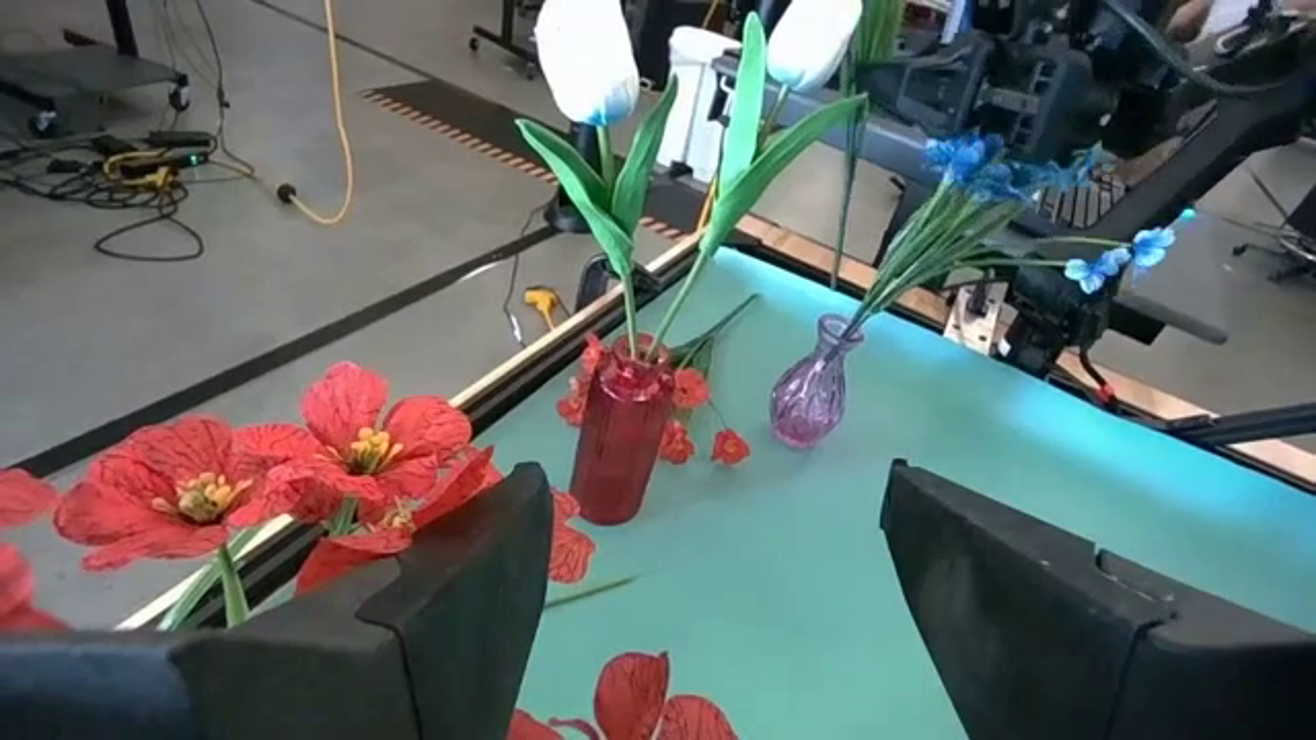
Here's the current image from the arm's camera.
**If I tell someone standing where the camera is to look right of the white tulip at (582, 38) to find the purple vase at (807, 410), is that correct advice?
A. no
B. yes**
B

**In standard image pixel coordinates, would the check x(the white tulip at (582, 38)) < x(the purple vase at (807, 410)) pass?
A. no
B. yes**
B

